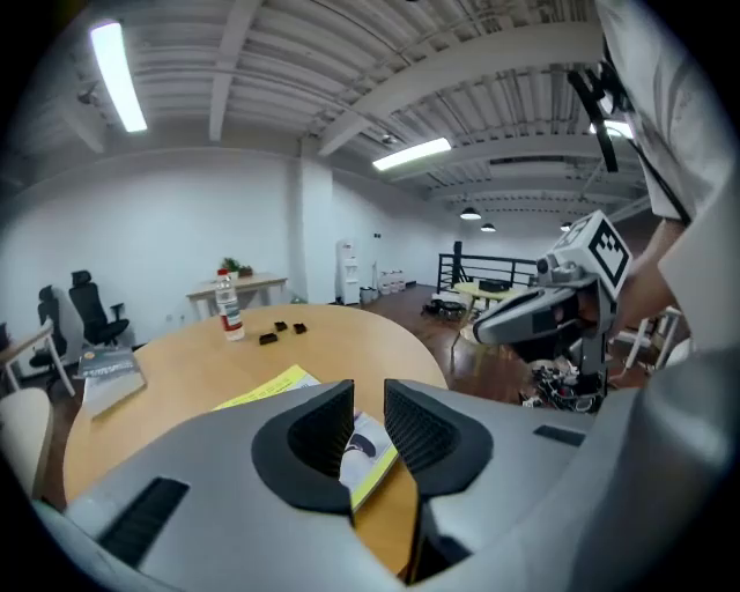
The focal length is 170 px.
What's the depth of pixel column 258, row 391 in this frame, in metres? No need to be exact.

0.27 metres from the camera.

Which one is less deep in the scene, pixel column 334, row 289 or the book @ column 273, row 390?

That would be the book @ column 273, row 390.

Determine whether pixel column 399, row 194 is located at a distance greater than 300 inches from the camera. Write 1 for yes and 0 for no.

0

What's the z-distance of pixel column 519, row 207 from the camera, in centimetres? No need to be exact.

Maybe 417 centimetres.

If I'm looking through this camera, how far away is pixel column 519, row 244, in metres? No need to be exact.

Looks like 4.54 metres.

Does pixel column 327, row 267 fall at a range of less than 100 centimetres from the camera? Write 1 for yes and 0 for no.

0

